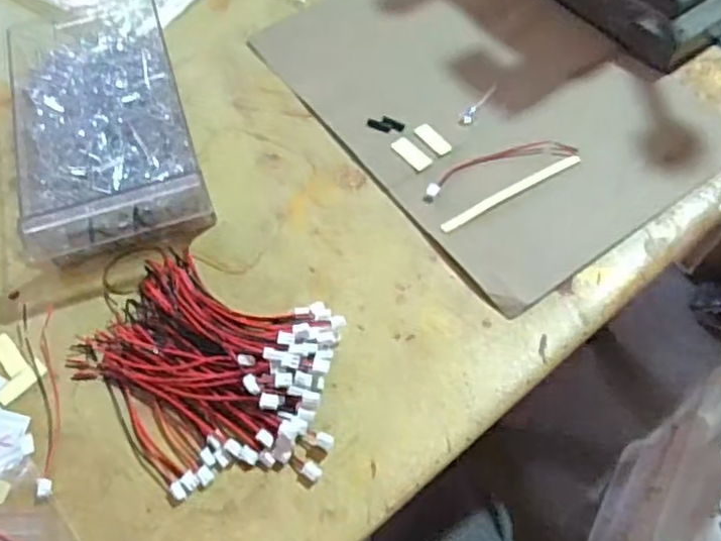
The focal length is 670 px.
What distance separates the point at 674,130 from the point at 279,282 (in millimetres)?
267

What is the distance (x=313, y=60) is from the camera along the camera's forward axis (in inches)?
18.52

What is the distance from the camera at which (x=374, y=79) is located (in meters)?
0.461

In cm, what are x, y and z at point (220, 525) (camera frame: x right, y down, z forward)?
(-6.8, 12.2, 32.9)

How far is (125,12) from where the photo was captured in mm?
486

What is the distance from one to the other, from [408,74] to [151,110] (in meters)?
0.178

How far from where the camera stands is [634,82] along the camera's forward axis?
45.7cm

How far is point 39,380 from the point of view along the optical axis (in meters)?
0.359

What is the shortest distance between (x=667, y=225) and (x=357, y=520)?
0.243 meters

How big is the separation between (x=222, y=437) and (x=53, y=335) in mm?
118

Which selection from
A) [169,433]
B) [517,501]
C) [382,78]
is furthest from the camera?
[517,501]

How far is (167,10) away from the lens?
49.7cm

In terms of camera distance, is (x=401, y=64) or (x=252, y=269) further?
(x=401, y=64)

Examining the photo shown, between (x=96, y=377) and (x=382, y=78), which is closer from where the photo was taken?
(x=96, y=377)

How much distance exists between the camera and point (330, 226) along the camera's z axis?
40.8cm

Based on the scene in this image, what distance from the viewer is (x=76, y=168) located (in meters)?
0.396

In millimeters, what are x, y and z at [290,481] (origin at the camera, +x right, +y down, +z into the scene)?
(-35, 104, 338)

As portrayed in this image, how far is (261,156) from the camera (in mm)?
429

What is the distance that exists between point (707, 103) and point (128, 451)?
0.414 metres

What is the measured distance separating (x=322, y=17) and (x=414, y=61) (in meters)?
0.084

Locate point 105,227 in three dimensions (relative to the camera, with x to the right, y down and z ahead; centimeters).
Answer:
(-14.3, -2.4, 36.2)

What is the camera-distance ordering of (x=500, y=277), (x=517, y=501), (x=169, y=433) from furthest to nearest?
(x=517, y=501) → (x=500, y=277) → (x=169, y=433)
